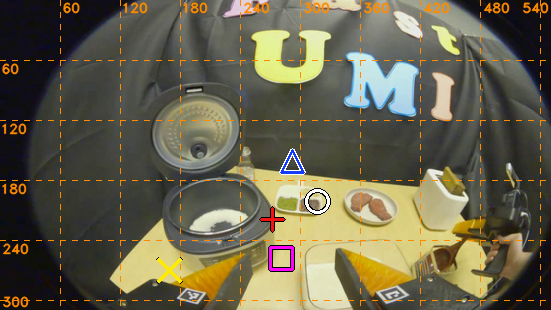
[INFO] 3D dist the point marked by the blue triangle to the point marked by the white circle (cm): 30.0
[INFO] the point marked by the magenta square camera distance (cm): 37.5
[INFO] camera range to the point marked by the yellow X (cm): 28.8
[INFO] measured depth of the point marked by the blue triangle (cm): 85.3
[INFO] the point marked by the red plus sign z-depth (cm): 32.8
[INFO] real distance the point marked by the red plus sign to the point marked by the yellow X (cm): 31.8
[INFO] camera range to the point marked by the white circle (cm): 60.5
